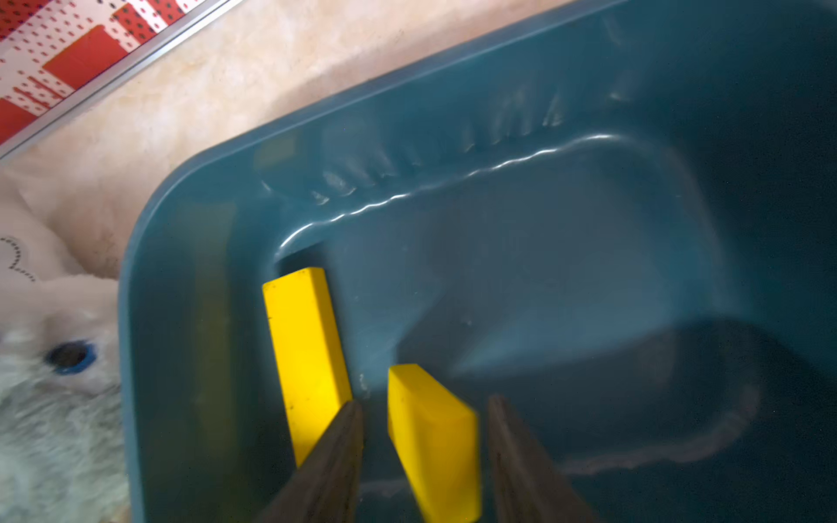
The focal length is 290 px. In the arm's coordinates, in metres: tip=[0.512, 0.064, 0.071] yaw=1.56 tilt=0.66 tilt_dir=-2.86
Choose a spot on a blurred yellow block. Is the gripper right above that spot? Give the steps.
Blurred yellow block: at (434, 439)
Spot straight below the gripper: (423, 424)
Error right in the image ≈ 0.006 m
Error up in the image ≈ 0.000 m
Image right, in the arm's axes = (cos(yaw), sin(yaw)) = (cos(1.56), sin(1.56)) = (0.011, 1.000)
Image up, in the arm's axes = (-sin(yaw), cos(yaw)) = (-1.000, 0.011)
Move = error right * image right + error up * image up = 0.006 * (0.011, 1.000) + 0.000 * (-1.000, 0.011) = (0.000, 0.006) m
New position = tip + move = (0.512, 0.064) + (0.000, 0.006) = (0.512, 0.070) m
Distance to move = sqrt(0.000^2 + 0.006^2) = 0.006 m
Lined up (within 0.02 m)? 0.006 < 0.02, so yes
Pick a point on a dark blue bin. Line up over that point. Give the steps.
Dark blue bin: at (452, 114)
Spot straight below the gripper: (423, 424)
Error right in the image ≈ 0.011 m
Error up in the image ≈ 0.105 m
Image right, in the arm's axes = (cos(yaw), sin(yaw)) = (cos(1.56), sin(1.56)) = (0.011, 1.000)
Image up, in the arm's axes = (-sin(yaw), cos(yaw)) = (-1.000, 0.011)
Move = error right * image right + error up * image up = 0.011 * (0.011, 1.000) + 0.105 * (-1.000, 0.011) = (-0.105, 0.012) m
New position = tip + move = (0.512, 0.064) + (-0.105, 0.012) = (0.407, 0.076) m
Distance to move = sqrt((-0.105)^2 + 0.012^2) = 0.106 m
Lined up before moving (within 0.02 m)? 0.106 >= 0.02, so no
